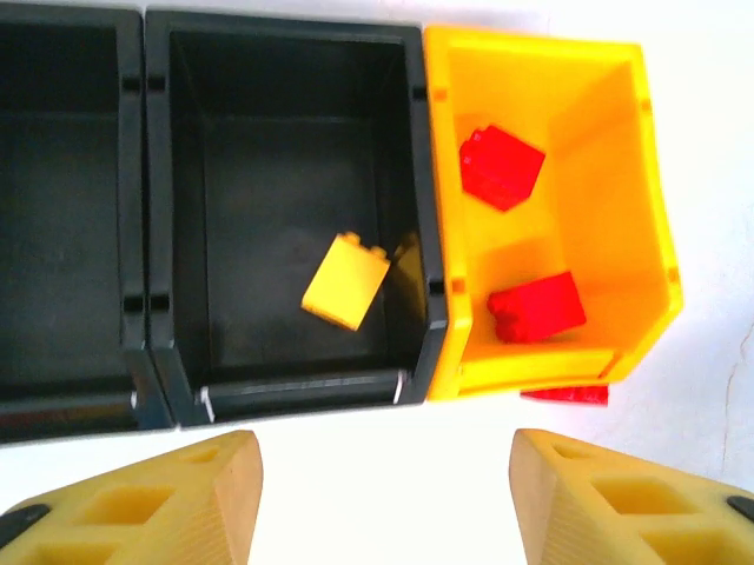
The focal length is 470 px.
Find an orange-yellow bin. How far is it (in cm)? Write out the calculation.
Position in the image: (613, 177)
Edge pixels: (551, 37), (556, 388)
Apparent size = sqrt((556 - 551)**2 + (388 - 37)**2) = 351 px
True size ~ 18.2 cm
Distance = focal length * true size / apparent size = 470 * 18.2 / 351 = 24.4 cm
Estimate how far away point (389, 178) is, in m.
0.245
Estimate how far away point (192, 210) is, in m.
0.222
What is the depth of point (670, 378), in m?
0.306
